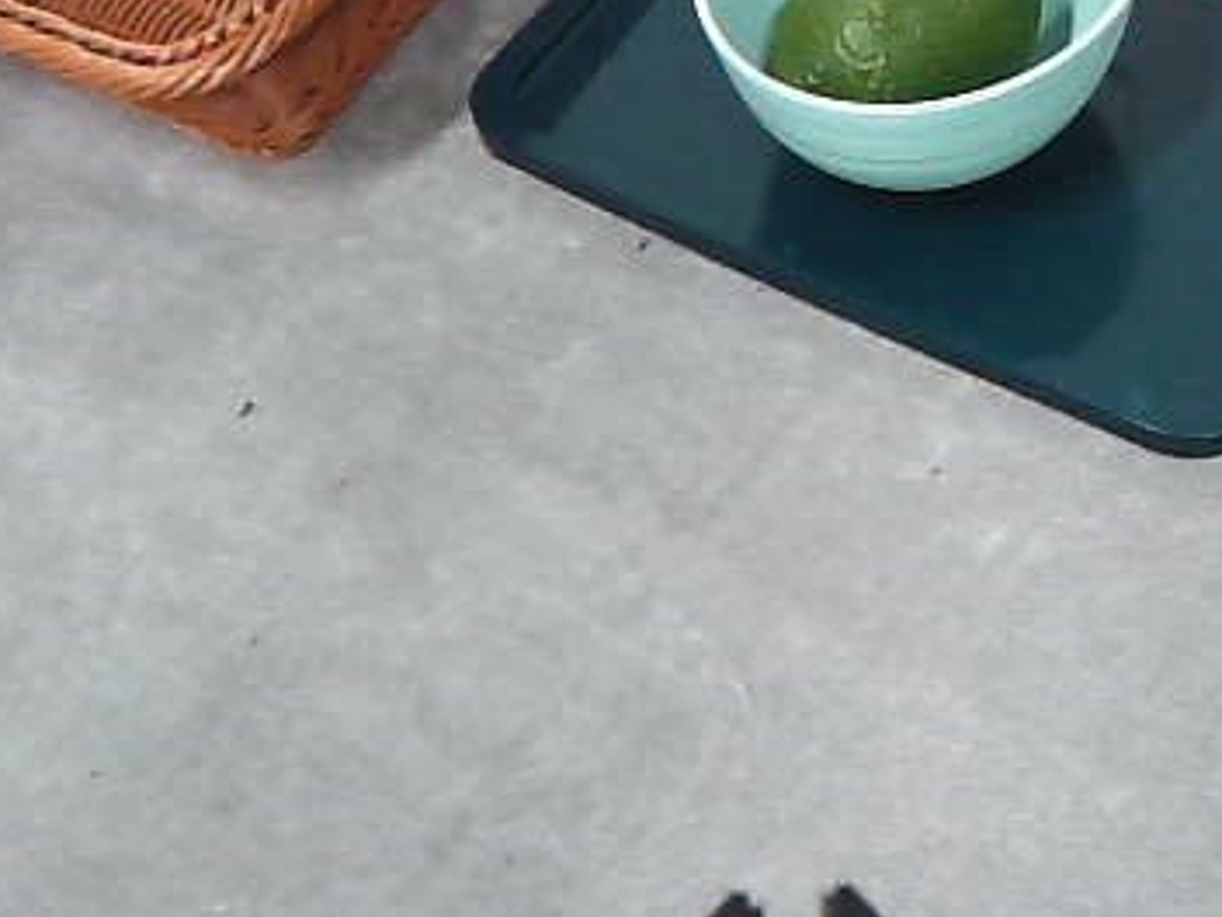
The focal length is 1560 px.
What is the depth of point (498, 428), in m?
0.427
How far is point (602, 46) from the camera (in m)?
0.493
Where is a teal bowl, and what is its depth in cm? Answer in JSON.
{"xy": [1067, 78], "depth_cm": 39.3}
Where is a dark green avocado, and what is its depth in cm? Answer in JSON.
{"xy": [914, 5], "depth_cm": 40.9}
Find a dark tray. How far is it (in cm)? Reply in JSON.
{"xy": [1209, 227], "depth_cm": 42.3}
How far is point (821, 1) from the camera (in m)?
0.417
